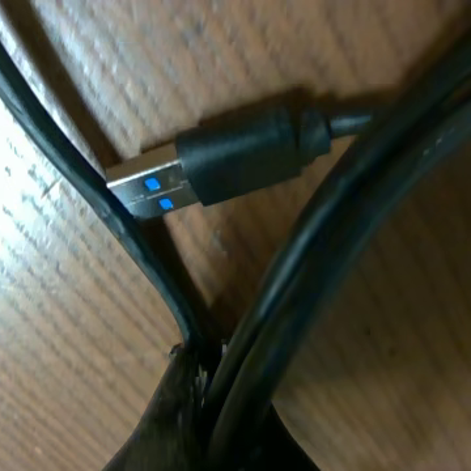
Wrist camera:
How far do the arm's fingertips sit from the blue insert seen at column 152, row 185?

1.9in.

